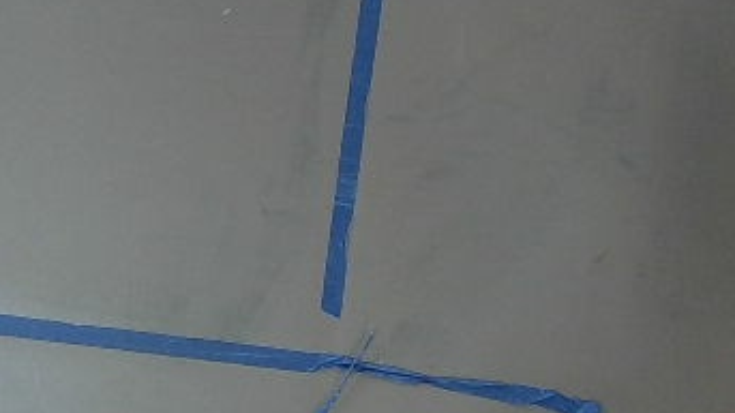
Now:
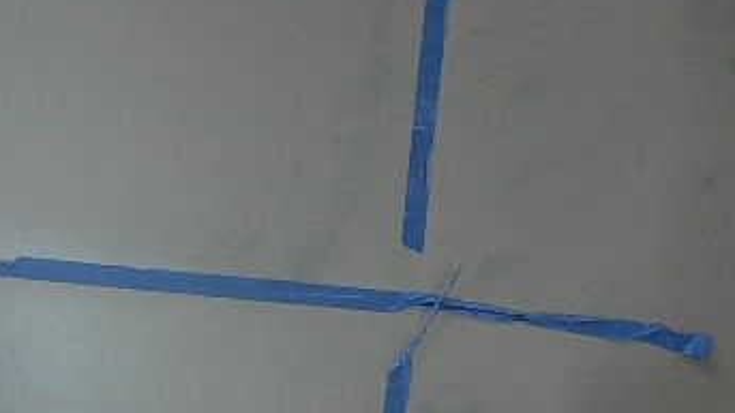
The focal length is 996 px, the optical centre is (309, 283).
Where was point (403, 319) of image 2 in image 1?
[321, 379]
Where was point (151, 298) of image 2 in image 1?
[84, 353]
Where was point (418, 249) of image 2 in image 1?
[336, 314]
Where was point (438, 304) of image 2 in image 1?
[353, 366]
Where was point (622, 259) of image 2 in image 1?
[521, 330]
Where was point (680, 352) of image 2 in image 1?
out of view
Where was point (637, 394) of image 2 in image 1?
out of view
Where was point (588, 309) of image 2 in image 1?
[490, 374]
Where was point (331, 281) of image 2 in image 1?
[254, 342]
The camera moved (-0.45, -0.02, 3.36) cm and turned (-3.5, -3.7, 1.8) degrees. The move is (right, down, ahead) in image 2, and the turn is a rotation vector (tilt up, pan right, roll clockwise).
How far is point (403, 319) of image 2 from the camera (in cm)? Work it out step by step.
Match in image 1: (321, 379)
Lens distortion: small
Corrected for the turn = (321, 379) rotated by (3.5, 3.7, -1.8) degrees = (387, 317)
Parallax in x = 387 - 403 = -16 px
Pixels from centre = 387 - 309 = 78 px
Depth = (focal length * move right - pixels from centre * move ahead) / parallax = (996 * (-0.45) - 78 * 3.36) / (-16) = (-448.2 - 262.08) / (-16) = -710.28 / (-16) = 44.4 cm
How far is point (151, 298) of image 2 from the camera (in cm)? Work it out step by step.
Match in image 1: (84, 353)
Lens distortion: small
Corrected for the turn = (84, 353) rotated by (3.5, 3.7, -1.8) degrees = (153, 297)
Parallax in x = 153 - 151 = 2 px, too small to triangulate
Depth by eye ≈ 43.8 cm
